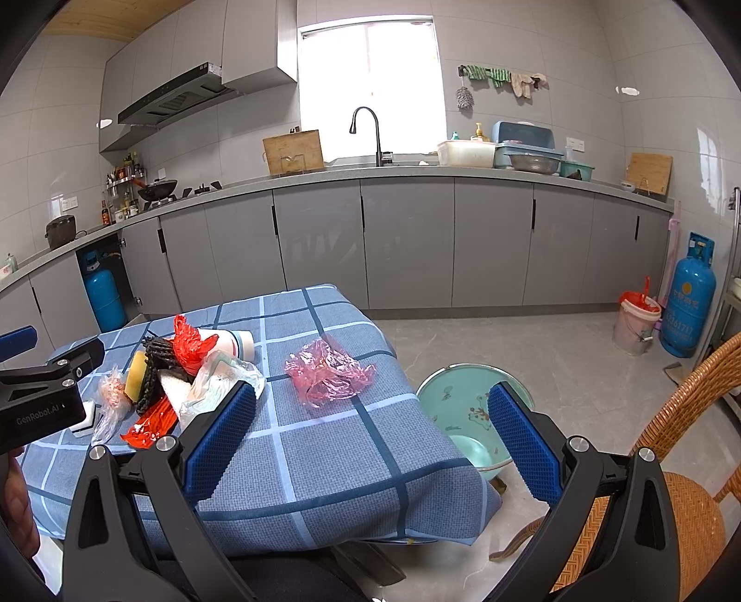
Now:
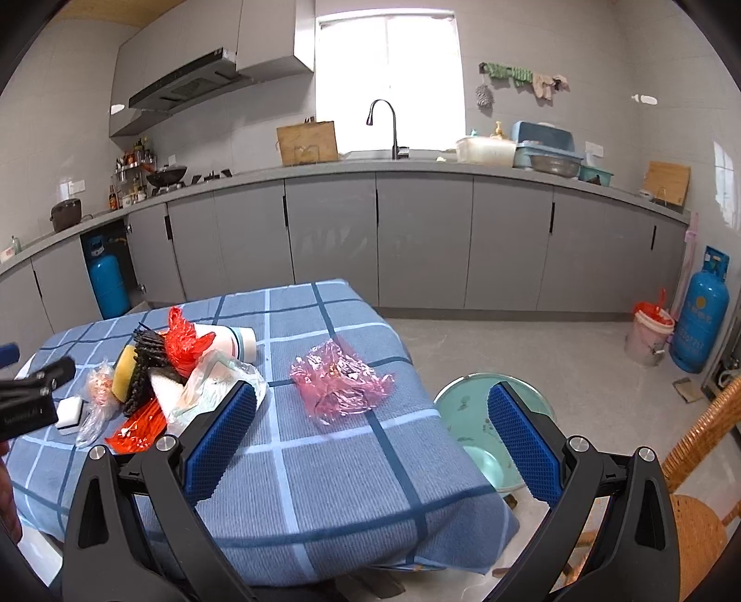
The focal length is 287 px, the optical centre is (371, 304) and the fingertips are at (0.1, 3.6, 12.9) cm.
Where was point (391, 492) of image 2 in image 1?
[375, 464]
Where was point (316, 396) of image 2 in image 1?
[308, 385]
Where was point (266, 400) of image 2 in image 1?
[264, 393]
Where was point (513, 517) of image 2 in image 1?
[493, 492]
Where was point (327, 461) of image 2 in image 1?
[319, 440]
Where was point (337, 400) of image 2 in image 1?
[326, 389]
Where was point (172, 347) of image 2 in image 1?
[180, 349]
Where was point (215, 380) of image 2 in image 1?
[219, 377]
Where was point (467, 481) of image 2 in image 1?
[442, 454]
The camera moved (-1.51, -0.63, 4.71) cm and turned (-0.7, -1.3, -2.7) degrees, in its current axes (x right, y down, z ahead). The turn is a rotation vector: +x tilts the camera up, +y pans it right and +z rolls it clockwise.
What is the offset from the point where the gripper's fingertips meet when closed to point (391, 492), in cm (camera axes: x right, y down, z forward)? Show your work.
Match in image 1: (375, 464)
Lens distortion: too large to triangulate
Depth ~ 20.9 cm
Right of the camera ~ 1.8 cm
Down from the camera ~ 16.3 cm
Offset = (right, down, depth) - fingertips = (1.8, 16.3, 20.9) - (0.1, 3.6, 12.9) = (1.7, 12.7, 8.0) cm
If I closed now, would that point be between the fingertips? no
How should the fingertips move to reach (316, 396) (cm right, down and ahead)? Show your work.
Match in image 1: (308, 385)
Lens distortion: small
Without the rotation = (308, 385) rotated by (0.7, 1.3, 2.7) degrees = (311, 378)
Shift in y = 378 - 396 = -18 px
Pixels from centre = 378 - 304 = 74 px
Depth = (focal length * move down - pixels from centre * move ahead) / shift = (287 * (-0.63) - 74 * 4.71) / (-18) = (-180.81 - 348.54) / (-18) = -529.35 / (-18) = 29.4 cm
Right of the camera ~ -5.9 cm
Down from the camera ~ 9.9 cm
Offset = (right, down, depth) - fingertips = (-5.9, 9.9, 29.4) - (0.1, 3.6, 12.9) = (-6.0, 6.3, 16.5) cm
If I closed now, would that point be between the fingertips? no
